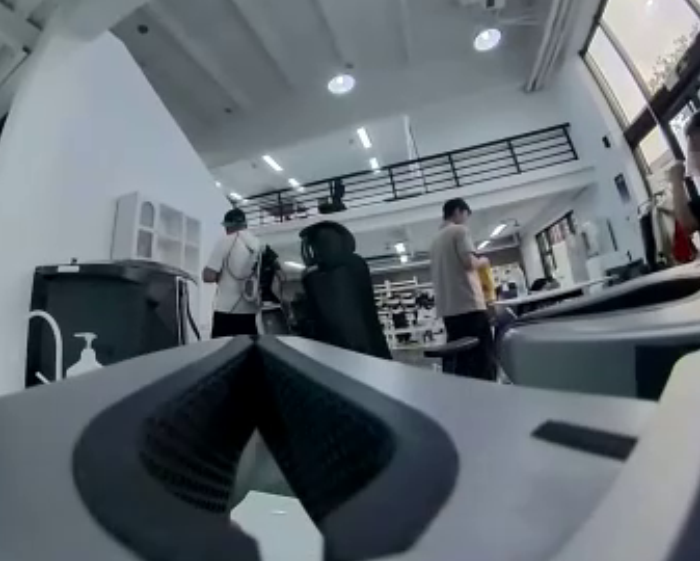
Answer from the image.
Query: Quick one: pixel column 453, row 32 nearer the lens than pixel column 63, row 38?
Result: no
Query: How far is pixel column 443, row 100 from me, looking through this camera? Use a full sentence.
Result: Looking through the camera, pixel column 443, row 100 is about 6.41 metres away.
Query: I want to know how far pixel column 320, row 190 is from the camera. Use a full sentence.
Result: The distance from the camera to pixel column 320, row 190 is 7.29 metres.
